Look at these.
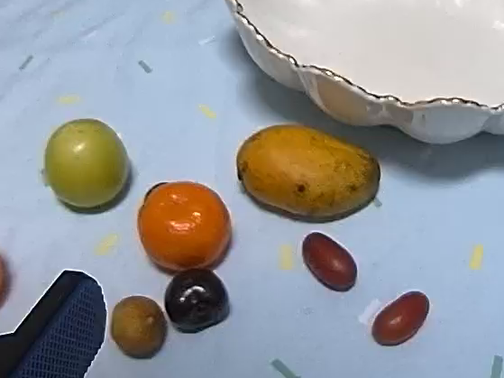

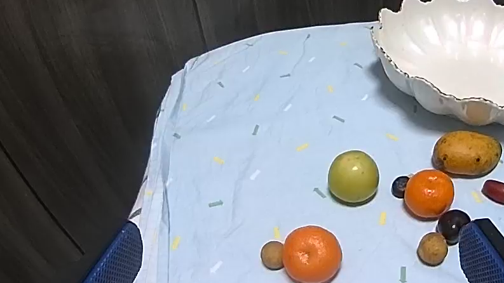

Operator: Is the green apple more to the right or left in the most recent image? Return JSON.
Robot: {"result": "right"}
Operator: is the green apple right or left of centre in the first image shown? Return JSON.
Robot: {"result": "left"}
